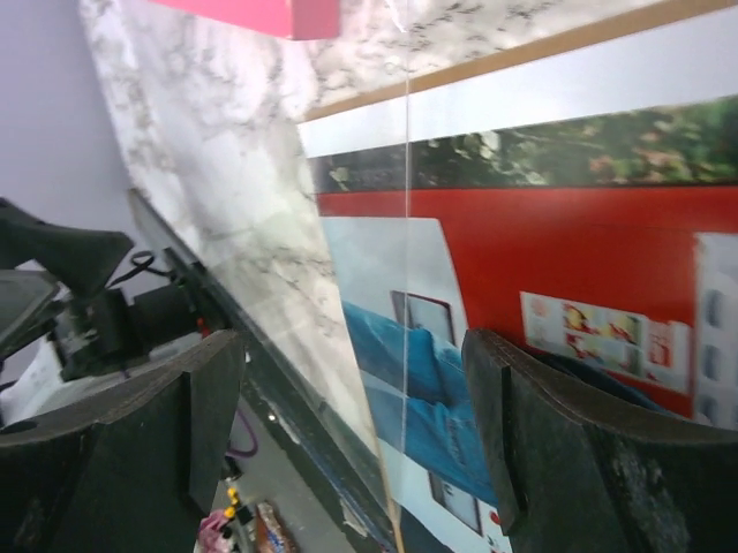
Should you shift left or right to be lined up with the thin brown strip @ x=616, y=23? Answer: To line up with the thin brown strip @ x=616, y=23, the gripper must shift right.
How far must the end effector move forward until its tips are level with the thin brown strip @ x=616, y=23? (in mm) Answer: Ignoring sideways offset, the thin brown strip @ x=616, y=23 is ahead of the fingertips along the gripper's axis by 17 millimeters.
